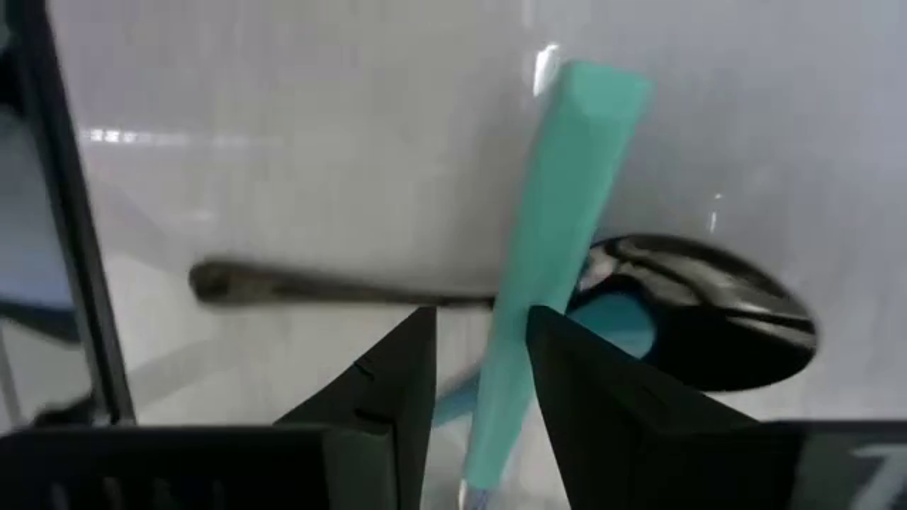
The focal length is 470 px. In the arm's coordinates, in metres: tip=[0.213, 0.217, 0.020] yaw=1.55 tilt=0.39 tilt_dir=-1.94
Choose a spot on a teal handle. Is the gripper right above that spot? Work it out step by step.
Teal handle: pixel (569, 184)
Spot straight below the gripper: (503, 323)
Gap right in the picture ≈ 0.014 m
Gap up in the picture ≈ 0.034 m
Picture right, in the arm's axes = (cos(yaw), sin(yaw)) = (cos(1.55), sin(1.55)) = (0.021, 1.000)
Picture up, in the arm's axes = (-sin(yaw), cos(yaw)) = (-1.000, 0.021)
Move = gap right · picture right + gap up · picture up = 0.014 · (0.021, 1.000) + 0.034 · (-1.000, 0.021) = (-0.034, 0.015) m
Goal = tip + move = (0.213, 0.217) + (-0.034, 0.015) = (0.179, 0.232) m
Distance to move = √((-0.034)² + 0.015²) = 0.037 m
Lined up (within 0.02 m)? 0.037 ≥ 0.02, so no
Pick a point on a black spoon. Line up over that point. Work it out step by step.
Black spoon: pixel (703, 308)
Spot straight below the gripper: (503, 323)
Gap right in the picture ≈ 0.045 m
Gap up in the picture ≈ 0.006 m
Picture right, in the arm's axes = (cos(yaw), sin(yaw)) = (cos(1.55), sin(1.55)) = (0.021, 1.000)
Picture up, in the arm's axes = (-sin(yaw), cos(yaw)) = (-1.000, 0.021)
Move = gap right · picture right + gap up · picture up = 0.045 · (0.021, 1.000) + 0.006 · (-1.000, 0.021) = (-0.005, 0.045) m
Goal = tip + move = (0.213, 0.217) + (-0.005, 0.045) = (0.208, 0.262) m
Distance to move = √((-0.005)² + 0.045²) = 0.045 m
Lined up to begin with (within 0.02 m)? 0.045 ≥ 0.02, so no
